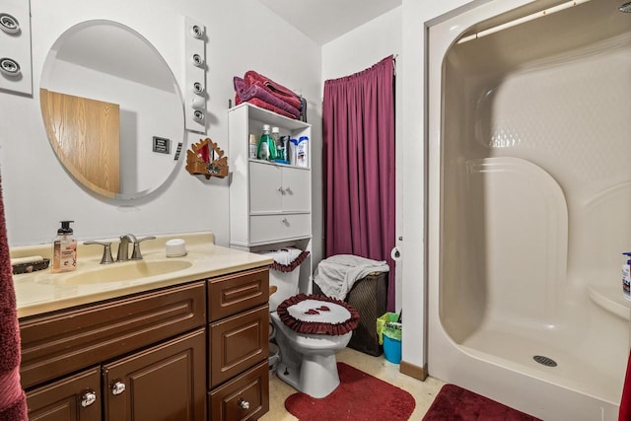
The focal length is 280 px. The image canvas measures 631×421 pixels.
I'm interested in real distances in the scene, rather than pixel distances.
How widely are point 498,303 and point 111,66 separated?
8.58 feet

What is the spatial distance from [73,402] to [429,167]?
5.75 feet

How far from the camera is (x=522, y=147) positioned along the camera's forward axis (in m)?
1.89

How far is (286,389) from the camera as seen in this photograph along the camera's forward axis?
60.6 inches

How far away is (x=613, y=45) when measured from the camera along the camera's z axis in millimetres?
1567

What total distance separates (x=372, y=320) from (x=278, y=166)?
1206 millimetres

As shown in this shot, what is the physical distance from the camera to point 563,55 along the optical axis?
5.62 feet

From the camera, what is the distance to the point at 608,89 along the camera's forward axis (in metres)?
1.60

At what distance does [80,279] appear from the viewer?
1.04 meters

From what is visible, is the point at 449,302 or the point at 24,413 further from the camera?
the point at 449,302

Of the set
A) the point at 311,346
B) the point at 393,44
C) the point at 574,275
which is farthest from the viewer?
the point at 393,44

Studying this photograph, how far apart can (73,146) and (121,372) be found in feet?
3.09

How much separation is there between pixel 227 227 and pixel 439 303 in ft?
4.35

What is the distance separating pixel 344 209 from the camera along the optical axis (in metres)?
2.23

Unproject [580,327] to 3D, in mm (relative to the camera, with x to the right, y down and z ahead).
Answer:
(1542, 683, 1633)

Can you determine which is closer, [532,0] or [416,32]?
[532,0]

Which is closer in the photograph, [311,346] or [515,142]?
[311,346]

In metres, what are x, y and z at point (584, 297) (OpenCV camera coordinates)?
(1.58, 0.51, 1.65)

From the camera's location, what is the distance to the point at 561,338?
5.48 ft

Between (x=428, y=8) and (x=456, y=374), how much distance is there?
2.00 metres

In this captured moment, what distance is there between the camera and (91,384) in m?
0.79

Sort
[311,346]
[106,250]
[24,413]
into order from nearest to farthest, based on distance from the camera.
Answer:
[24,413] < [106,250] < [311,346]

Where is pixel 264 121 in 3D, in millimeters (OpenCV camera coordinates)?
(-342, -598, 1888)
